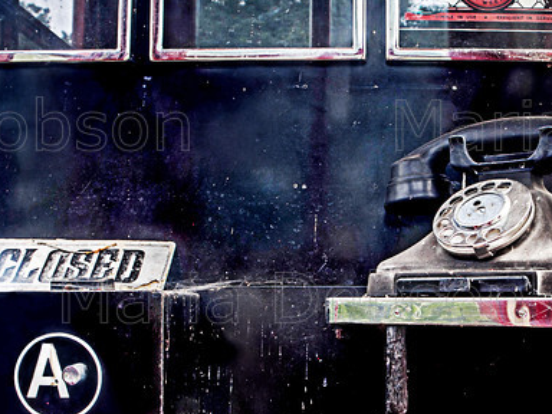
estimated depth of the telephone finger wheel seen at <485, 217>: 21 inches
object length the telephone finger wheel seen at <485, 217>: 3 inches
